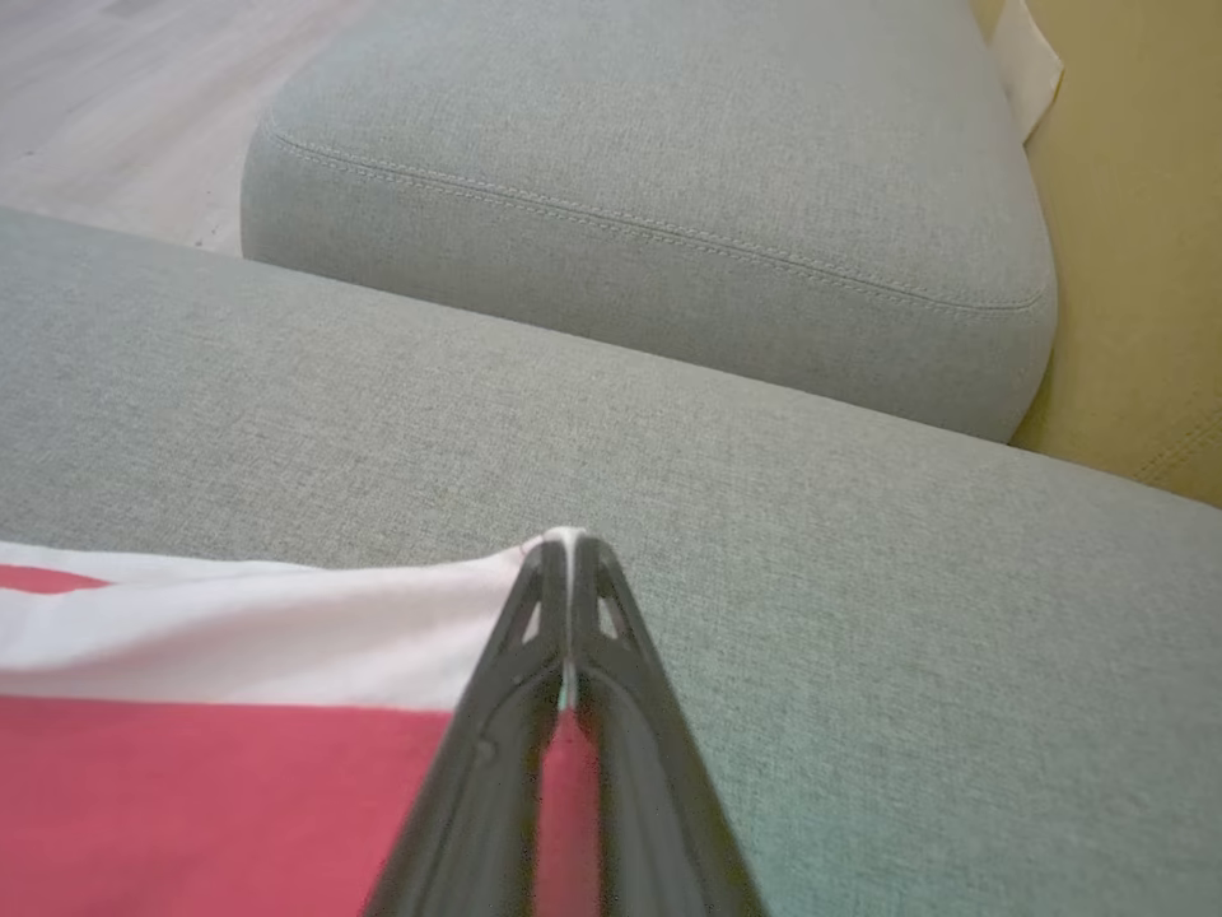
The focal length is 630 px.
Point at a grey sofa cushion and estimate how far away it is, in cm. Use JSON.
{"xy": [704, 182], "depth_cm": 37.8}
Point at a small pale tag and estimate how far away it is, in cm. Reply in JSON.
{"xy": [1026, 59], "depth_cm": 58.5}
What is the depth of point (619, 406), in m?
0.233
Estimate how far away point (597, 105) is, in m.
0.406
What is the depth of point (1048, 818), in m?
0.155
